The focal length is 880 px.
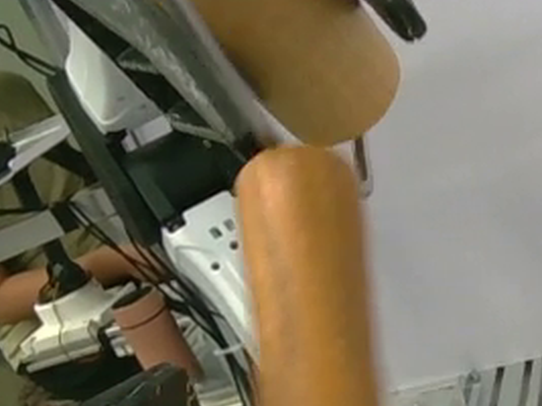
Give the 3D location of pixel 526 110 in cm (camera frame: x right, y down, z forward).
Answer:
(21.9, -8.0, 73.5)

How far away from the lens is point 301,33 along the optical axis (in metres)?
0.218

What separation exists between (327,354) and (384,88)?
116 mm

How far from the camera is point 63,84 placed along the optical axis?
0.612 meters

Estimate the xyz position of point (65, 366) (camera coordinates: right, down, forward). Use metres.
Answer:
(-0.341, 0.283, 1.582)

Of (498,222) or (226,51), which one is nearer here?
(226,51)

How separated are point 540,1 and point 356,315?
0.609 metres

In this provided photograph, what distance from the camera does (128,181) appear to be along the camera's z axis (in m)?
0.592

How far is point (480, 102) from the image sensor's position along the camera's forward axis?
0.747m

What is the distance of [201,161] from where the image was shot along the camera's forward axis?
600 millimetres

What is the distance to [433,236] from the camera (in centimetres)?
81.3

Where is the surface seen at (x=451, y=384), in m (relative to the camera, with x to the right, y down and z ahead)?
(0.182, 0.183, 0.859)

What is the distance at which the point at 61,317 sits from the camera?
5.034ft

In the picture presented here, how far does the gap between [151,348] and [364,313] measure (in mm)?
1008

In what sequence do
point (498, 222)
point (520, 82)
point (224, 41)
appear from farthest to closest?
point (498, 222), point (520, 82), point (224, 41)

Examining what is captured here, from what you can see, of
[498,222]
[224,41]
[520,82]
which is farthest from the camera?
[498,222]

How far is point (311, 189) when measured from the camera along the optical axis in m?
0.162

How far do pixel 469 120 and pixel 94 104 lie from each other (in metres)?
0.329

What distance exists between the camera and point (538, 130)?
2.423ft

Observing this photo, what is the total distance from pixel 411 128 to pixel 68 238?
1014 mm

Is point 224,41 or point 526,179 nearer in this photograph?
point 224,41

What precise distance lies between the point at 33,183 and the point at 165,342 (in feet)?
1.014
